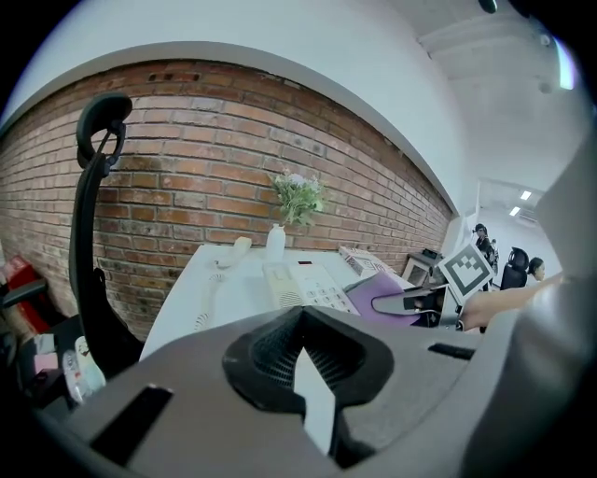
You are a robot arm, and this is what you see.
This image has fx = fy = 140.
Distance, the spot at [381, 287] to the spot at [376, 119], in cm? About 70.8 cm.
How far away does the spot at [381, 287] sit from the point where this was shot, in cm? About 22.3 cm.
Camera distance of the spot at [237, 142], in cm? About 41.3 cm.
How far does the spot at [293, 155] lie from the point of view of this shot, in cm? About 50.3 cm.
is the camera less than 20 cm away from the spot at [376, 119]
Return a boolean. False
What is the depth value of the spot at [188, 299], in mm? About 222 mm.
